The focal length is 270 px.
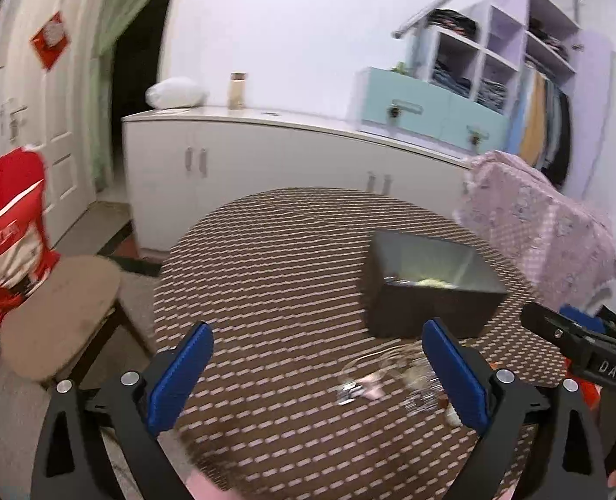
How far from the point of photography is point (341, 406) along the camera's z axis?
0.17m

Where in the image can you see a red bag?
[8, 235]

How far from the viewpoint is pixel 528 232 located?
0.69m

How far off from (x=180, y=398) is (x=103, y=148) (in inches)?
97.61

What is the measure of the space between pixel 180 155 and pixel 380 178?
0.83m

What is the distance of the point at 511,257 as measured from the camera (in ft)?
2.53

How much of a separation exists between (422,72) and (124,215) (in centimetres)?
201.8

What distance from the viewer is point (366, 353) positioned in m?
0.22

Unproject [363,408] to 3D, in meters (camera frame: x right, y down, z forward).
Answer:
(0.041, 0.120, 0.174)

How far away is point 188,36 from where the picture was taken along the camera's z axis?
103.6 centimetres

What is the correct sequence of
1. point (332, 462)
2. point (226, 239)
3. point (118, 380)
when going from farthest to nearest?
point (226, 239) → point (332, 462) → point (118, 380)

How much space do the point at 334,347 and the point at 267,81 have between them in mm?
1412

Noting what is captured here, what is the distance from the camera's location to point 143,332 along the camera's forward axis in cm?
90.9

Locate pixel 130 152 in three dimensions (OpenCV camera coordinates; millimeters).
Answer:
(-807, -437, 958)

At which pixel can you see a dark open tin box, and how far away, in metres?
[429, 303], 0.213 metres

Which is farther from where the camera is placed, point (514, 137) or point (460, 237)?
point (514, 137)

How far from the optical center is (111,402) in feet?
0.17

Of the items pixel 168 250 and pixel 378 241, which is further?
pixel 168 250

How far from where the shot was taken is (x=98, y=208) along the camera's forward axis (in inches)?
64.44

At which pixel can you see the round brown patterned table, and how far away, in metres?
(273, 261), 0.313 metres

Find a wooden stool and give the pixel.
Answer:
(55, 314)
